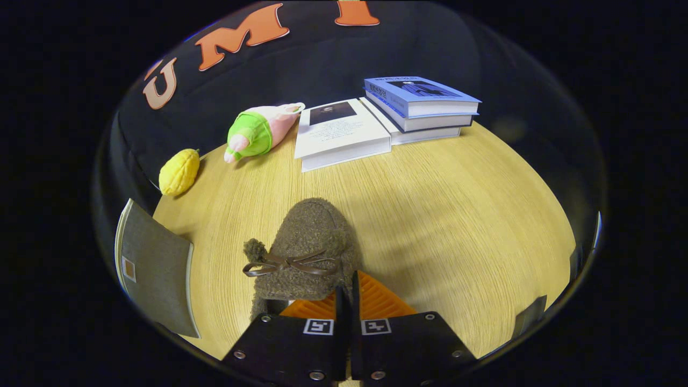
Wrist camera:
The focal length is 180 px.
* **distance camera to the pale wooden counter at (457, 215) (meters):** 0.201
* **nearer of the spot at pixel (302, 271) and the spot at pixel (215, 265):** spot at pixel (302, 271)
* **closer: the spot at pixel (419, 299) or the spot at pixel (294, 84):** spot at pixel (419, 299)
* **sensor-to-spot at pixel (442, 239) distance (meters):** 0.185
